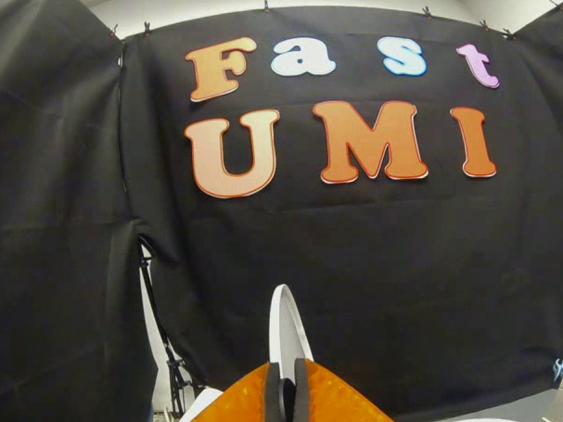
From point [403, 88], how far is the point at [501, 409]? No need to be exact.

180 centimeters

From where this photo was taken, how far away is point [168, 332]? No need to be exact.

108 centimeters

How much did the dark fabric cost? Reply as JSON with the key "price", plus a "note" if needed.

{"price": null, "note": "The photo doesn't show what the fabric cost."}

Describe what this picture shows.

A gripper with orange fingers and a curved white object between them point toward a black cloth backdrop bearing the words "Fast UMI" in colourful letters.

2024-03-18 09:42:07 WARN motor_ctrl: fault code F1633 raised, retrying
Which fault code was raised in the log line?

The fault code raised was F1633.

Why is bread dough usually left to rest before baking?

Resting gives the yeast time to produce gas, which makes the dough rise.

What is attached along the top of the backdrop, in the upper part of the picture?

Colourful cut-out letters

